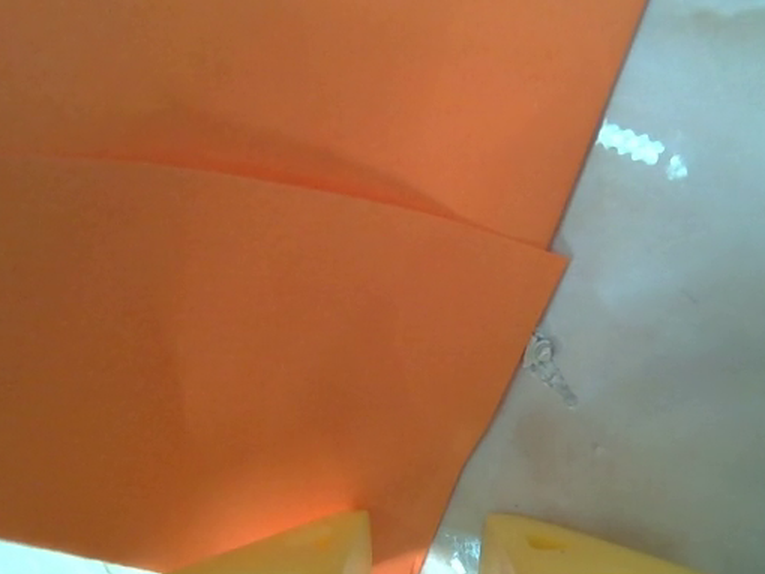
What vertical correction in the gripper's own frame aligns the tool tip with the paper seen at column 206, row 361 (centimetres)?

2.4cm up

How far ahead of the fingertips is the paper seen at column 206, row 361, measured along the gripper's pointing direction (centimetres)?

1.5cm

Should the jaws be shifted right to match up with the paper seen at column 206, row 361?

No

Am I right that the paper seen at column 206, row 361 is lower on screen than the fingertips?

No

